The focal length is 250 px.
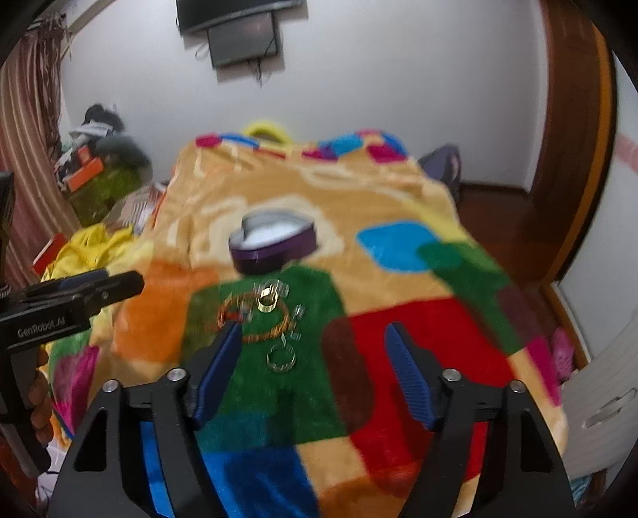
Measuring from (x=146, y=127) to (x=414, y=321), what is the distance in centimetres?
191.7

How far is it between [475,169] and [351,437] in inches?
74.71

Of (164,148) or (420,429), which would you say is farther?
(164,148)

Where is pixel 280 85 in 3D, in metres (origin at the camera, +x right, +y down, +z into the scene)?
(-0.171, -1.024, 1.144)

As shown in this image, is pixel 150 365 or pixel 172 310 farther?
pixel 172 310

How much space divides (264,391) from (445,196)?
0.533 metres

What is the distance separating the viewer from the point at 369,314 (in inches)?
7.93

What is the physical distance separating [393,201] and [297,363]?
0.939 ft

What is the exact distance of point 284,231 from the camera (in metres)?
0.303

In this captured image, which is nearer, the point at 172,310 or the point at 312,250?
the point at 172,310

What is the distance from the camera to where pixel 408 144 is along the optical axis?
135.0 cm

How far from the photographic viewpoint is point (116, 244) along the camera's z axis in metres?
0.511

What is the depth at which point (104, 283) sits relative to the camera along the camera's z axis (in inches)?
4.87

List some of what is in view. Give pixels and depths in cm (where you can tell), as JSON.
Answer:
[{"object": "purple heart-shaped box", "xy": [275, 243], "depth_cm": 26.0}, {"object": "gold ring", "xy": [266, 300]}, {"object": "coppery chain", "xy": [279, 331]}, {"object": "silver ring", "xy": [281, 361]}]

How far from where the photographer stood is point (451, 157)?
114.3cm

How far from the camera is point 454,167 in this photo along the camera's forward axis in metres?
1.151

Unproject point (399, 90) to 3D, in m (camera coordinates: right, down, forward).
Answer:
(0.519, -1.013, 1.114)

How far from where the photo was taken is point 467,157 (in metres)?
1.348
